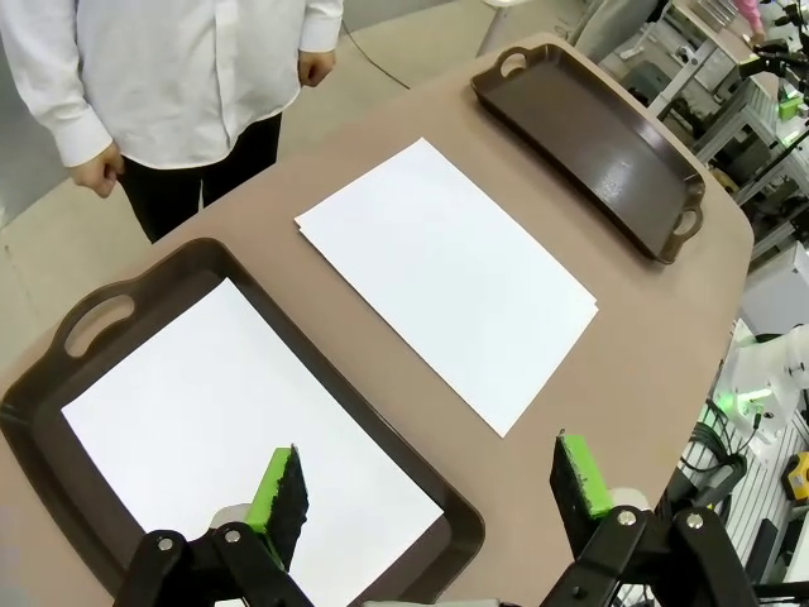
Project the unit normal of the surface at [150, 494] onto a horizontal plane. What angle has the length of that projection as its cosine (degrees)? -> 89
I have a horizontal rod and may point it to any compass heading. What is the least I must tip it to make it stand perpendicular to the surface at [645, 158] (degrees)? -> 87
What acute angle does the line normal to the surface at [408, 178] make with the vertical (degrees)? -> 1
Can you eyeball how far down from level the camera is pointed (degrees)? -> 62
